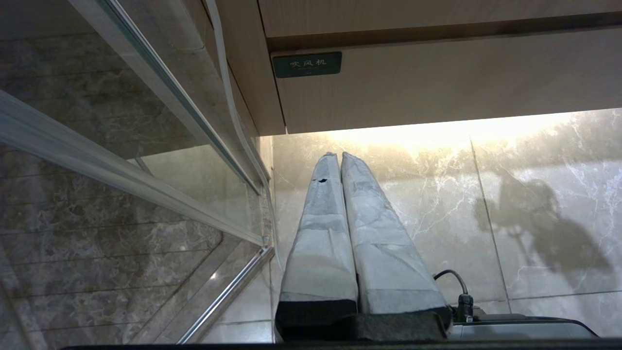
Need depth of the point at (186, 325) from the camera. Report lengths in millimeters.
About 795 mm from the camera.
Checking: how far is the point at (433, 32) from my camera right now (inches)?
The depth is 16 in.
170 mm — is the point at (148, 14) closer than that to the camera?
No
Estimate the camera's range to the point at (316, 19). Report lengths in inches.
Its depth is about 15 in.
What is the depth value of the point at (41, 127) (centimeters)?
16 cm, roughly.
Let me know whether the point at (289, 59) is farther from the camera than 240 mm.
Yes
